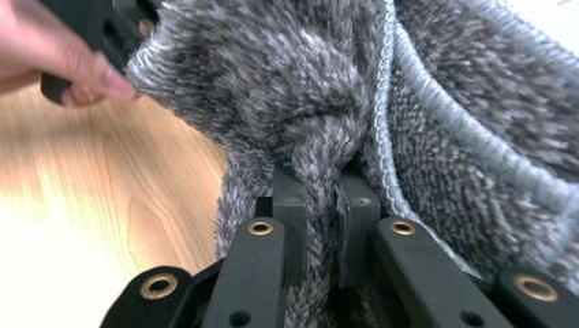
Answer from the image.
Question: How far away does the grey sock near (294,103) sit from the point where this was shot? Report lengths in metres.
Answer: 0.085 metres

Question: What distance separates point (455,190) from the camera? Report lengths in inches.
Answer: 3.1 inches

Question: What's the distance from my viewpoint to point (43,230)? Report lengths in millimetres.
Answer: 177 millimetres

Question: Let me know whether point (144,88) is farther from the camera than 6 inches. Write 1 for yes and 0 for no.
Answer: 0

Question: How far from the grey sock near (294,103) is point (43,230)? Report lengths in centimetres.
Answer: 18.4 centimetres

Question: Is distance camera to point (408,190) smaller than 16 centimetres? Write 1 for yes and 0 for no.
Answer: 1

